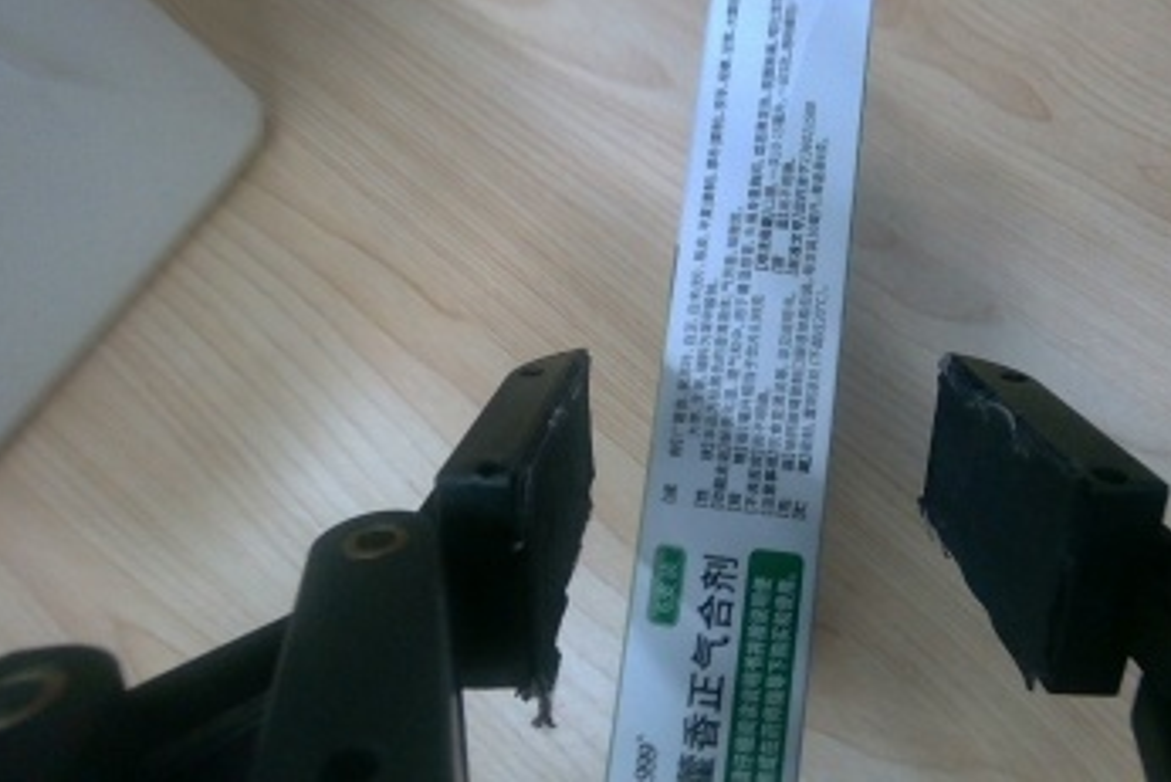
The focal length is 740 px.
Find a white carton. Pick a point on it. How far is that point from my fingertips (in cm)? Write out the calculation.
Where the fingertips would meet: at (747, 418), depth ≈ 11.2 cm
White carton: at (729, 553), depth ≈ 10.2 cm
Forward = object depth - fingertip depth = 10.2 - 11.2 = -1.0 cm
Right of the fingertips ≈ -0.3 cm
Down from the fingertips ≈ 1.8 cm
Total distance = √(forward² + right² + down²) = √((-1.0)² + (-0.3)² + 1.8²) = 2.1 cm
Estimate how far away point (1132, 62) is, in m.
0.212
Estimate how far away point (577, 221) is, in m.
0.217
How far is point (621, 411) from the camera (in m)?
0.208
